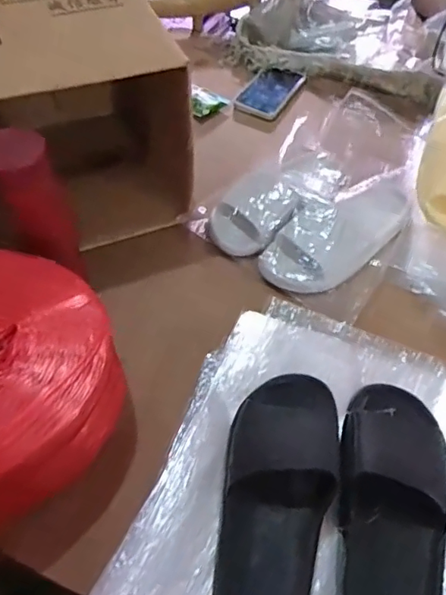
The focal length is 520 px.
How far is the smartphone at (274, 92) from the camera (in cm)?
98.0
